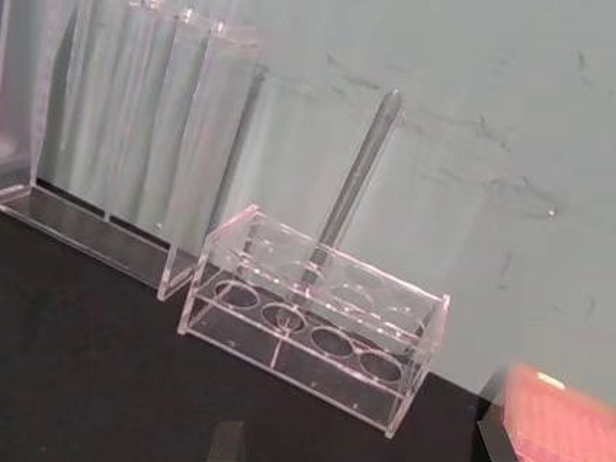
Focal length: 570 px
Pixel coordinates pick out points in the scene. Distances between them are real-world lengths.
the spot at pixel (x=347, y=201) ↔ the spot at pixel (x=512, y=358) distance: 16.8 cm.
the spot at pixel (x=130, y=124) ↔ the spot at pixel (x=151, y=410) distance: 23.6 cm.
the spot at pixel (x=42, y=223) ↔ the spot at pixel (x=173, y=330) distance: 13.9 cm.
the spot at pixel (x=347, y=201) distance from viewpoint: 41.8 cm.
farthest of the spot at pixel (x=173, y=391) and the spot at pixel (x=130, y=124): The spot at pixel (x=130, y=124).
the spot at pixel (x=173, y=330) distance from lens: 37.9 cm.
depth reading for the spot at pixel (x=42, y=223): 43.0 cm.
